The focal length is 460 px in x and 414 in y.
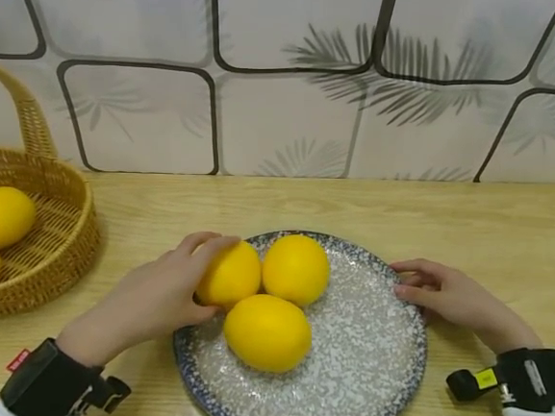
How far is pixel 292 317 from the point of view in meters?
0.46

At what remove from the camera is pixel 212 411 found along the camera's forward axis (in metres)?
0.45

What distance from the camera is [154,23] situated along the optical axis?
51.9cm

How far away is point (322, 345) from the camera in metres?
0.51

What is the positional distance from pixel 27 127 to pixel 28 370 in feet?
1.11

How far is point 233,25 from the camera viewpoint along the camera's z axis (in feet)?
1.70

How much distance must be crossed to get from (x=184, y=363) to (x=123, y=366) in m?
0.07

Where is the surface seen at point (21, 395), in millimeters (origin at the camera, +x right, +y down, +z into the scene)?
(-180, 147, 336)

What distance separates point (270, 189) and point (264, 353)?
292 mm

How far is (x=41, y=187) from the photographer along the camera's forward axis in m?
0.62

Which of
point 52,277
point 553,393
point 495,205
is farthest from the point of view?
point 495,205

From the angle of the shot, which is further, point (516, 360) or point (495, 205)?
point (495, 205)

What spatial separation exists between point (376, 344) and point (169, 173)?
40.1cm

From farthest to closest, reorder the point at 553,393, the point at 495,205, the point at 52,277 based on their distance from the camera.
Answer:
the point at 495,205 > the point at 52,277 > the point at 553,393

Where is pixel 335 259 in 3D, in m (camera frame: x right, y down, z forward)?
(0.073, 0.071, 0.581)

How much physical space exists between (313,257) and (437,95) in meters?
0.29

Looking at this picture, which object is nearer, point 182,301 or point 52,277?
point 182,301

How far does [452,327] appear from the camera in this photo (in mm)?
530

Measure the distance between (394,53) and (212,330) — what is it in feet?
1.36

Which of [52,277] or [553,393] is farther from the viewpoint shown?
[52,277]

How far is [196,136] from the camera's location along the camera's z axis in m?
0.63

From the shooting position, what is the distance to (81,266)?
1.803 ft

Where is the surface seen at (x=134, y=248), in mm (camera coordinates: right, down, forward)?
(-183, 57, 596)
